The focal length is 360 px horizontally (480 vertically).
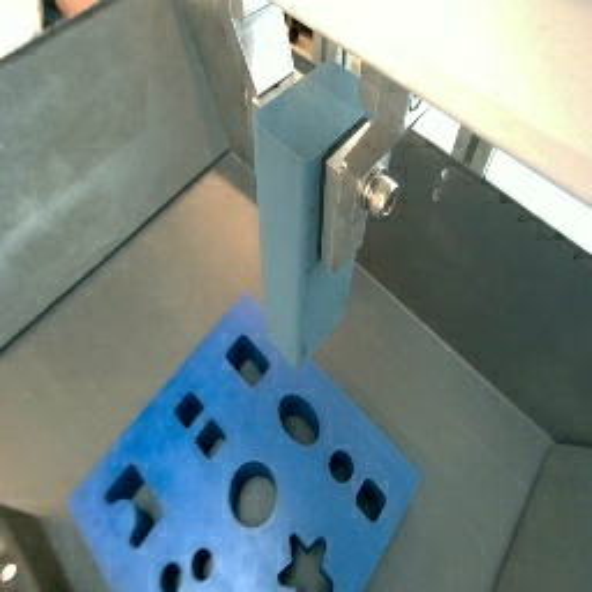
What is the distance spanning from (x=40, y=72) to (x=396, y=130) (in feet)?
1.675

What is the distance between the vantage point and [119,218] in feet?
1.635

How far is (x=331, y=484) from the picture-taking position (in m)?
0.325

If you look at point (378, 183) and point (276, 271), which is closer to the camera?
point (378, 183)

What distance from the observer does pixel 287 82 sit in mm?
128

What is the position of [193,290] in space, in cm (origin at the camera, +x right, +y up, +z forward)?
(-12.6, 0.5, 47.3)

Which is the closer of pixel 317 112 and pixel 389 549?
pixel 317 112

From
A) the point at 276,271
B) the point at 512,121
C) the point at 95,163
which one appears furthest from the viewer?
the point at 95,163

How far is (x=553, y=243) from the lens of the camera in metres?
0.294

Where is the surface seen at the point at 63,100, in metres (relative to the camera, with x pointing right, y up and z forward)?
(-0.289, 0.188, 0.458)

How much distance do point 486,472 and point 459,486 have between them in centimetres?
3.3

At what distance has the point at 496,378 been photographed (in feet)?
1.327

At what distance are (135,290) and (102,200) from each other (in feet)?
0.347

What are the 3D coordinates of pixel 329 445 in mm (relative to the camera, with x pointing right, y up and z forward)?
(38, -106, 339)

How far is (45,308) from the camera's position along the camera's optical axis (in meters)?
0.460

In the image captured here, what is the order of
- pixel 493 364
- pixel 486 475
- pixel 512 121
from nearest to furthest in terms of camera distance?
pixel 512 121
pixel 486 475
pixel 493 364

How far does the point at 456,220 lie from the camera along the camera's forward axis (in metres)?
0.351

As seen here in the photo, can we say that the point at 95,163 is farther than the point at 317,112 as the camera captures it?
Yes

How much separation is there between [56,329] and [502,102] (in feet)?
1.682

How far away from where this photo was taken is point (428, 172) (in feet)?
1.146

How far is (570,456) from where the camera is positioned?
355 millimetres

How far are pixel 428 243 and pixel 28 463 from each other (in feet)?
1.528

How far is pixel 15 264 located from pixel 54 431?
166mm
